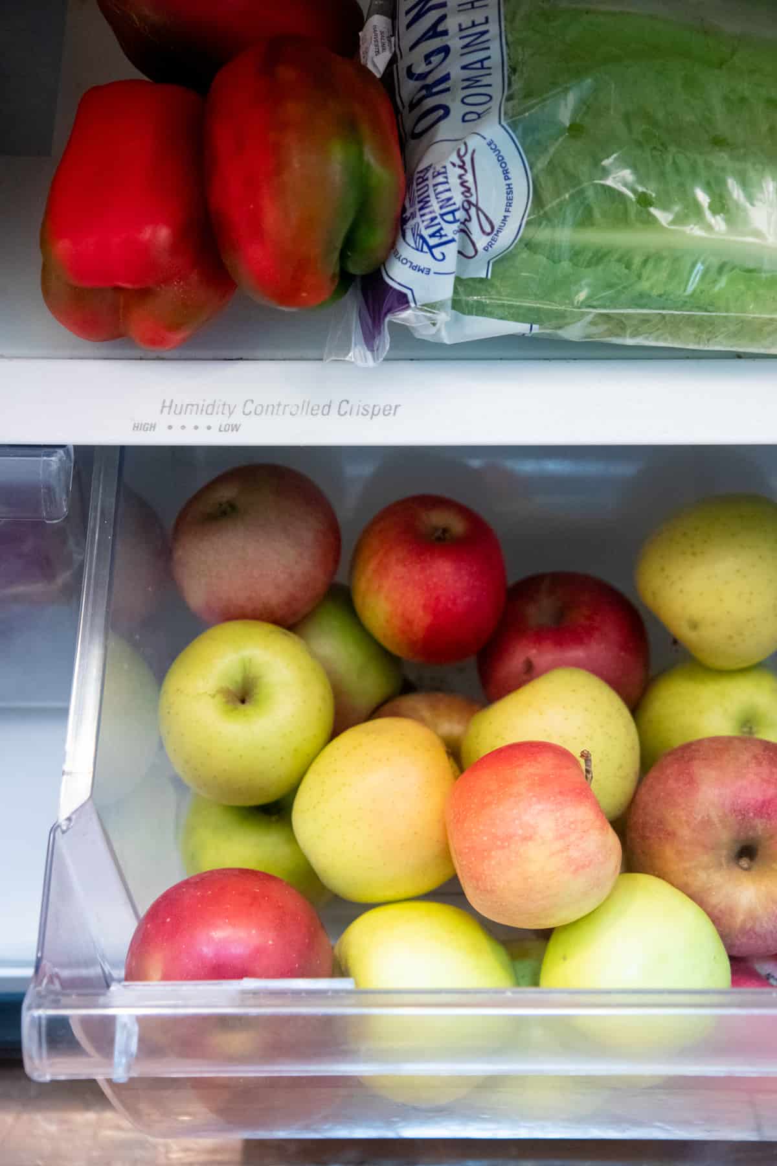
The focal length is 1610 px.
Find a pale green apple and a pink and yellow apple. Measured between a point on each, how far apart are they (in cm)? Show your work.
Pale green apple: pixel (423, 966), depth ~ 61.1 cm
Pink and yellow apple: pixel (230, 932), depth ~ 59.3 cm
Gap across the image ~ 7.4 cm
Depth gap = 61.1 - 59.3 = 1.8 cm
Straight-line distance = sqrt(gap across the image**2 + depth gap**2) = sqrt(7.4**2 + 1.8**2) = 7.6 cm
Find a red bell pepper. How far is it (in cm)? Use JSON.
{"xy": [301, 171], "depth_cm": 54.8}
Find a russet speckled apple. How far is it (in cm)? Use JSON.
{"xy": [243, 712], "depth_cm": 66.5}
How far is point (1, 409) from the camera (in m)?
0.578
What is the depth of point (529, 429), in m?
0.575
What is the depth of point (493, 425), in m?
0.575
